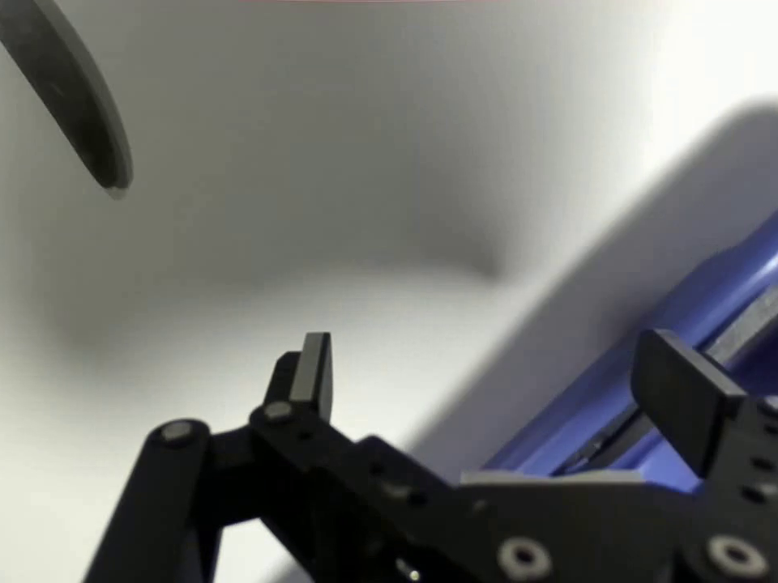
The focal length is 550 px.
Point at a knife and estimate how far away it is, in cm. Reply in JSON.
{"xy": [64, 92], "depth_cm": 20.3}
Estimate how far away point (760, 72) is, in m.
0.18
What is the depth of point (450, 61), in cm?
19.1
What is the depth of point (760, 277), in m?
0.16
